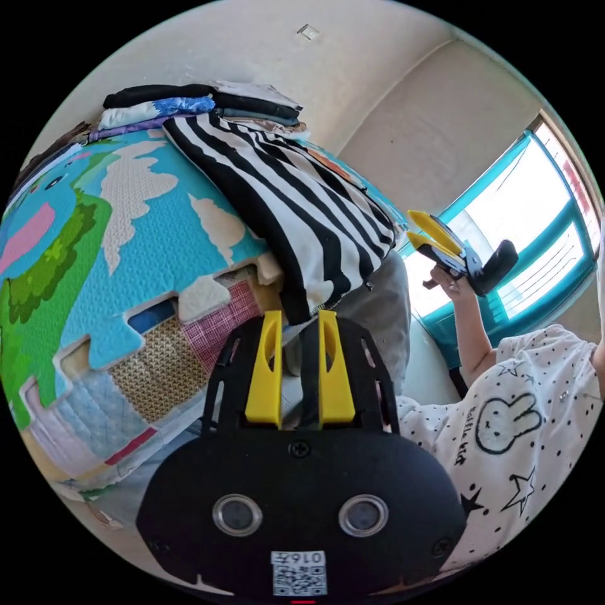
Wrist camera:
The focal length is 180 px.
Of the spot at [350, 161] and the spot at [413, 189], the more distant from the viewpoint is the spot at [350, 161].
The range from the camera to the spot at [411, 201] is 1.39 m.
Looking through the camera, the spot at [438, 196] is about 1.19 m away.
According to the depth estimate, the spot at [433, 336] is 1.94 m from the camera.
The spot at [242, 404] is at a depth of 0.06 m.
